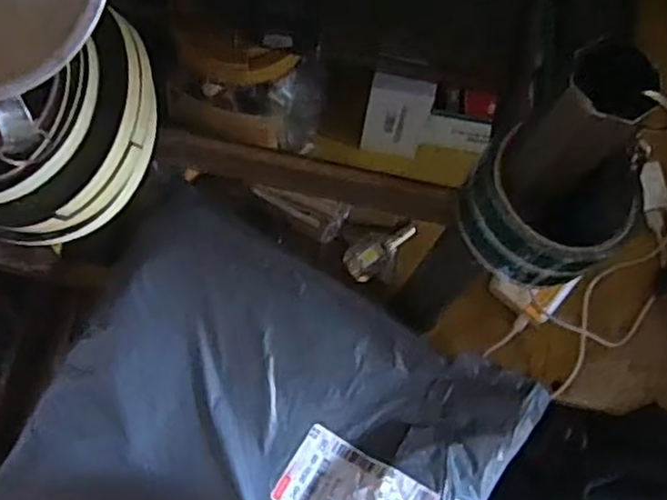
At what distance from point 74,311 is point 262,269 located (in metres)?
0.243

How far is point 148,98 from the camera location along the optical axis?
0.412 m

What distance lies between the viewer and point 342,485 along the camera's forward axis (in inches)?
22.93

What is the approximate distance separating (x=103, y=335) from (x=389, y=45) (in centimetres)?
33.8

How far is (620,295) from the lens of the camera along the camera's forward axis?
68.4 cm

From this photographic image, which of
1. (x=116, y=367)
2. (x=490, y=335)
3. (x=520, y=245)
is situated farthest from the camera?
(x=490, y=335)

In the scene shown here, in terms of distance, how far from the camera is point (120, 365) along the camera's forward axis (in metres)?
0.580

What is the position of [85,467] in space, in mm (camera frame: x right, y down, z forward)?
(-212, 187, 579)

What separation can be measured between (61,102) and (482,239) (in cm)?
25.5

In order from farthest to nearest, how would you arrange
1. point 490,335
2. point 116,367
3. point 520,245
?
point 490,335 → point 116,367 → point 520,245

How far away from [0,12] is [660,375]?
1.998ft

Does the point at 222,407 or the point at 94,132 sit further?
the point at 222,407

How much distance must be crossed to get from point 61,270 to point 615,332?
0.528m

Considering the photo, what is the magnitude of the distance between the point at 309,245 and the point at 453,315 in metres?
0.149

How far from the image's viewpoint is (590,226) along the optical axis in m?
0.373

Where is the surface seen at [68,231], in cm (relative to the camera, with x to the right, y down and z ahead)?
(-16.1, -1.1, 41.6)

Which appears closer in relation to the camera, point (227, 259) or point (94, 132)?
point (94, 132)

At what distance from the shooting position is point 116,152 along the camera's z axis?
0.404m

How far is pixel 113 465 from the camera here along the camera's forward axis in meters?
0.576

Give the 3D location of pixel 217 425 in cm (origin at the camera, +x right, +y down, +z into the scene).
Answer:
(-9.9, 15.0, 58.4)

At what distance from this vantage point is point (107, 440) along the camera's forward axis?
0.577m

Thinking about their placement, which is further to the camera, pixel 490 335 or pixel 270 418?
pixel 490 335

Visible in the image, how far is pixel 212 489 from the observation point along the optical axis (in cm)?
57.9
